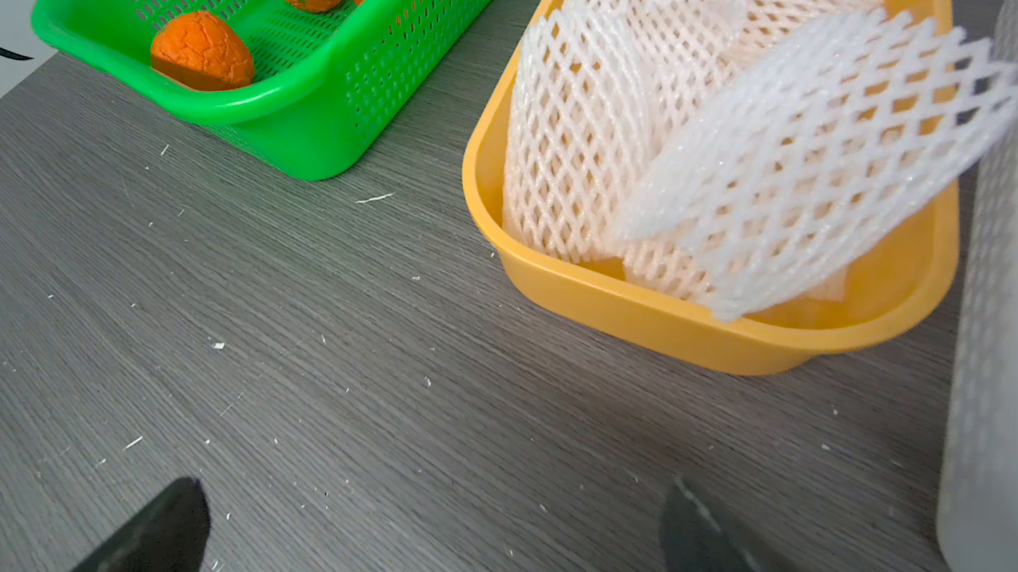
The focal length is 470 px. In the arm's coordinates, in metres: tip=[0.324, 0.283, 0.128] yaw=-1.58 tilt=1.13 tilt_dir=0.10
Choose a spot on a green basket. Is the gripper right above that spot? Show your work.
Green basket: pixel (242, 103)
Spot straight below the gripper: (509, 554)
Error right in the image ≈ -0.092 m
Error up in the image ≈ 0.150 m
Image right, in the arm's axes = (cos(yaw), sin(yaw)) = (cos(-1.58), sin(-1.58)) = (-0.009, -1.000)
Image up, in the arm's axes = (-sin(yaw), cos(yaw)) = (1.000, -0.009)
Move = error right × image right + error up × image up = -0.092 × (-0.009, -1.000) + 0.150 × (1.000, -0.009) = (0.151, 0.091) m
Target = tip + move = (0.324, 0.283) + (0.151, 0.091) = (0.475, 0.374) m
Length of the move = √(0.151² + 0.091²) = 0.176 m
Lined up (within 0.02 m)? 0.176 ≥ 0.02, so no
